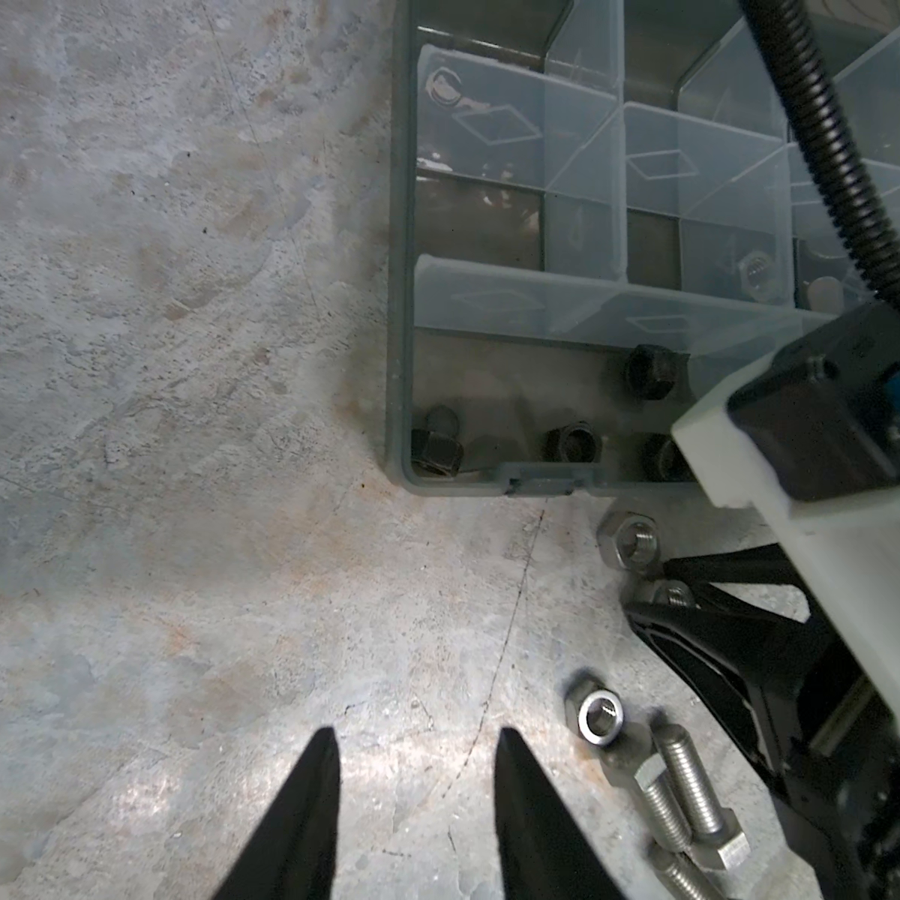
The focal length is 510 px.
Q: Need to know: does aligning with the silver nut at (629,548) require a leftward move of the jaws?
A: nope
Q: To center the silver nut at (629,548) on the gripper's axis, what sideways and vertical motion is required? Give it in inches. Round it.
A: right 4, then down 2
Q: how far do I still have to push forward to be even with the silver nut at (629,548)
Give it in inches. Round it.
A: 5
